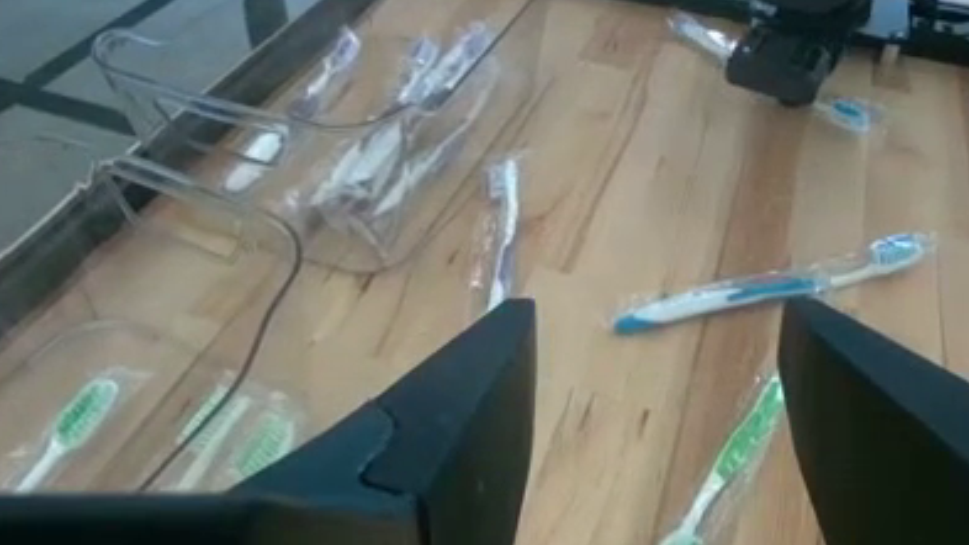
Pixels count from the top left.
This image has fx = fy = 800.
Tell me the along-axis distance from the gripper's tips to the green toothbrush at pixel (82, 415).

About 0.196m

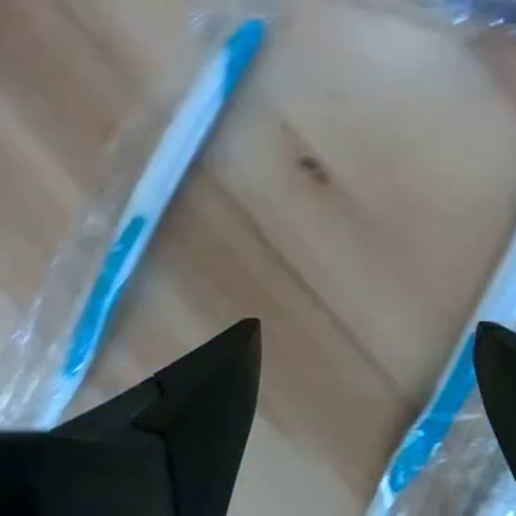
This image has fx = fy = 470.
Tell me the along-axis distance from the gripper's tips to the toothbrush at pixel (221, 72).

About 0.039m

